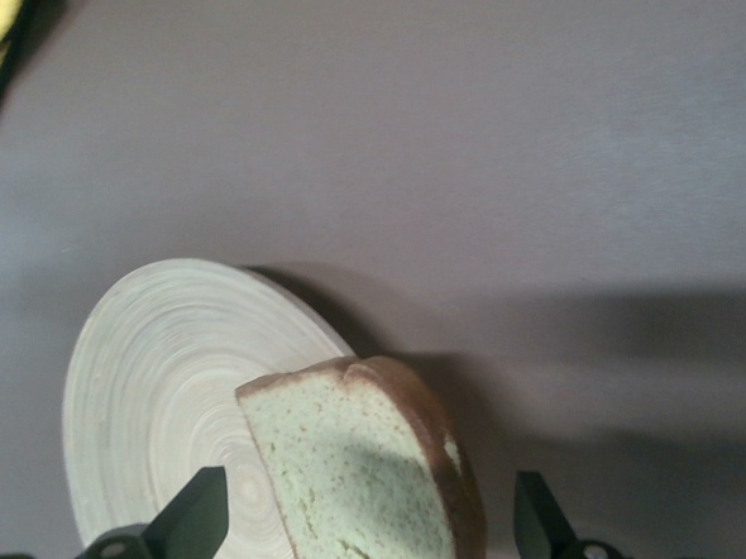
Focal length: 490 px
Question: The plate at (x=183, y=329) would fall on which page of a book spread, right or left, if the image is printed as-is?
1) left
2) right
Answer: 1

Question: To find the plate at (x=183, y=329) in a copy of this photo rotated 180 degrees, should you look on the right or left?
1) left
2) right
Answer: 2

